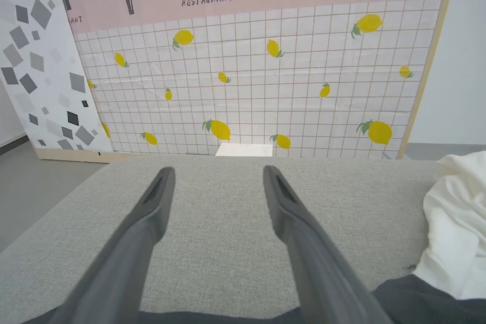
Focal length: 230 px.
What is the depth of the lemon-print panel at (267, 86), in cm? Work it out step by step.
Real size ≈ 127.2 cm
Opposite edges: (93, 98), (421, 77)
Size in the image = √((421 − 93)² + (98 − 77)²) = 329 px
Distance from the camera = focal length × real size / size in the image = 230 × 127.2 / 329 = 88.9 cm
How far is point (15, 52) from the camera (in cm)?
102.3
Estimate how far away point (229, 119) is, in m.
0.938
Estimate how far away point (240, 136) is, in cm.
96.6
